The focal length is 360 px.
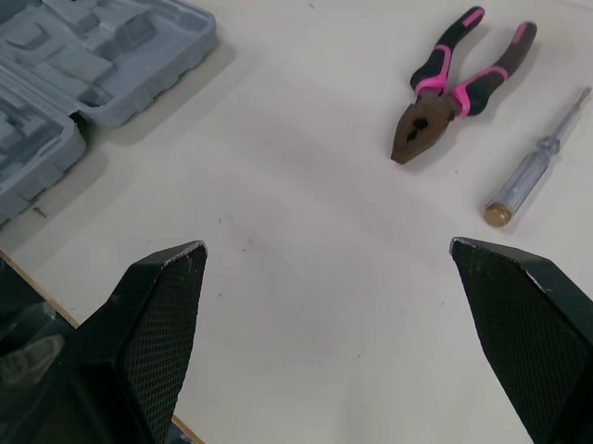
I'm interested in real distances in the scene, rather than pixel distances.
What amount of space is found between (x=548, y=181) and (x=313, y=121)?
14.1cm

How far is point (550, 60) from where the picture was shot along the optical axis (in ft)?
0.791

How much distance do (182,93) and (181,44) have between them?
48mm

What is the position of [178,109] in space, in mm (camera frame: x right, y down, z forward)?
(-82, -77, 248)

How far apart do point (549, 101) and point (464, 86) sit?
0.058 metres

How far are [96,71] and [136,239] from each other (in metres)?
0.139

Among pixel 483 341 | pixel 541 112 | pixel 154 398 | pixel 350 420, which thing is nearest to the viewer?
pixel 154 398

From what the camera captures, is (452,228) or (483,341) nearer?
(483,341)

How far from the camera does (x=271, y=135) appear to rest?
0.232 m

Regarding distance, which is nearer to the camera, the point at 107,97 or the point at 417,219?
the point at 417,219

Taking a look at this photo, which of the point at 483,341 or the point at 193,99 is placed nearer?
the point at 483,341

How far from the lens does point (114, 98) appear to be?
233 millimetres

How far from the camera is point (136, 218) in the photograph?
210 mm

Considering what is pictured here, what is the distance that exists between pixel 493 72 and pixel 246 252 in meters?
0.187

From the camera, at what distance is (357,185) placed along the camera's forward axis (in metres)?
0.211

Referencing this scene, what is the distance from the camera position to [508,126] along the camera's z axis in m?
0.220

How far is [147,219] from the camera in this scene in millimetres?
209

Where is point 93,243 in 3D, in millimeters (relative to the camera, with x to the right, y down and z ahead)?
(-116, 13, 204)

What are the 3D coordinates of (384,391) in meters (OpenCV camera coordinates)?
(0.038, 0.075, 0.159)

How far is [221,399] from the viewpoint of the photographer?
0.531 feet

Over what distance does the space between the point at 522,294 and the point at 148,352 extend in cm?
7.1

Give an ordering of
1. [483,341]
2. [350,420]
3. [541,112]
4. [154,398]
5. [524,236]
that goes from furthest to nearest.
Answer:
[541,112] > [524,236] > [350,420] > [483,341] > [154,398]

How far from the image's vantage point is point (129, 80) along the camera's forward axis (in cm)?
25.2
